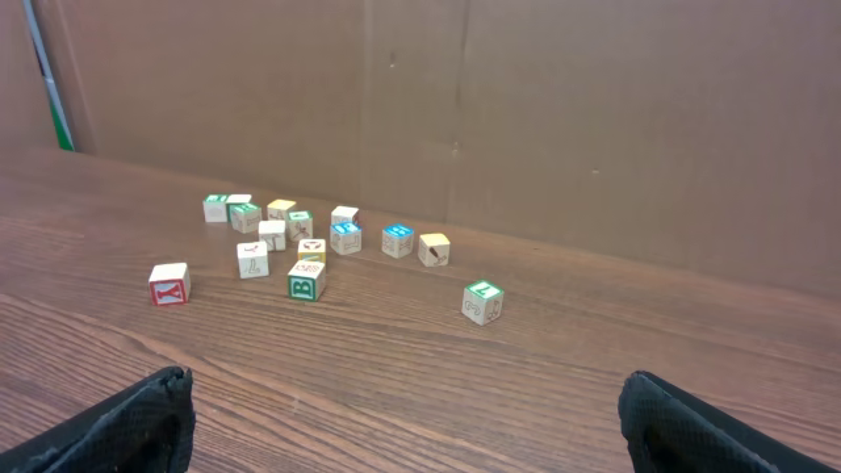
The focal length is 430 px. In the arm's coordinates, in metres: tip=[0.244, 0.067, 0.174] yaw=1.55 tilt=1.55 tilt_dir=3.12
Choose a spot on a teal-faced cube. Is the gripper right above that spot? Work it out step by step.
Teal-faced cube: at (398, 235)
Spot straight below the gripper: below the image
Gap right in the image ≈ -0.012 m
Gap up in the image ≈ 0.408 m
Image right, in the arm's axes = (cos(yaw), sin(yaw)) = (cos(1.55), sin(1.55)) = (0.021, 1.000)
Image up, in the arm's axes = (-sin(yaw), cos(yaw)) = (-1.000, 0.021)
Move = gap right × image right + gap up × image up = -0.012 × (0.021, 1.000) + 0.408 × (-1.000, 0.021) = (-0.408, -0.003) m
New position = tip + move = (0.244, 0.067) + (-0.408, -0.003) = (-0.164, 0.064) m
Distance to move = √((-0.408)² + (-0.003)²) = 0.408 m
Lined up (within 0.02 m)? 0.408 ≥ 0.02, so no
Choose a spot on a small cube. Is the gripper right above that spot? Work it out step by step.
Small cube: at (171, 275)
Spot straight below the gripper: below the image
Gap right in the image ≈ -0.231 m
Gap up in the image ≈ 0.286 m
Image right, in the arm's axes = (cos(yaw), sin(yaw)) = (cos(1.55), sin(1.55)) = (0.021, 1.000)
Image up, in the arm's axes = (-sin(yaw), cos(yaw)) = (-1.000, 0.021)
Move = gap right × image right + gap up × image up = -0.231 × (0.021, 1.000) + 0.286 × (-1.000, 0.021) = (-0.291, -0.225) m
New position = tip + move = (0.244, 0.067) + (-0.291, -0.225) = (-0.047, -0.158) m
Distance to move = √((-0.291)² + (-0.225)²) = 0.368 m
Lined up (within 0.02 m)? 0.368 ≥ 0.02, so no
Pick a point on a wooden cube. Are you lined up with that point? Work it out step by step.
Wooden cube: at (308, 275)
Spot straight below the gripper: below the image
Gap right in the image ≈ -0.100 m
Gap up in the image ≈ 0.303 m
Image right, in the arm's axes = (cos(yaw), sin(yaw)) = (cos(1.55), sin(1.55)) = (0.021, 1.000)
Image up, in the arm's axes = (-sin(yaw), cos(yaw)) = (-1.000, 0.021)
Move = gap right × image right + gap up × image up = -0.100 × (0.021, 1.000) + 0.303 × (-1.000, 0.021) = (-0.305, -0.094) m
New position = tip + move = (0.244, 0.067) + (-0.305, -0.094) = (-0.061, -0.027) m
Distance to move = √((-0.305)² + (-0.094)²) = 0.319 m
Lined up (within 0.02 m)? 0.319 ≥ 0.02, so no
